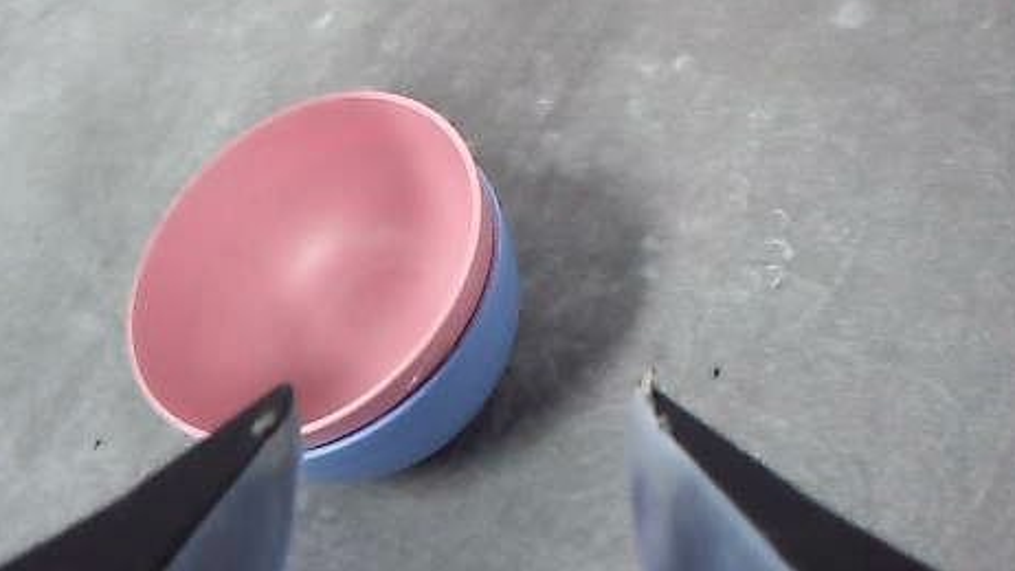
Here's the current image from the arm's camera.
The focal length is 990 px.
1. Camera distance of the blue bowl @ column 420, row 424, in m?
0.344 m
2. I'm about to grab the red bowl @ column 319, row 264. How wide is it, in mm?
147 mm
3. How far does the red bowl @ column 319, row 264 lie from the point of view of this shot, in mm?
445 mm
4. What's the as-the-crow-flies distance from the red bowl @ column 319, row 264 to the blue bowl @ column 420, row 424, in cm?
12.4 cm
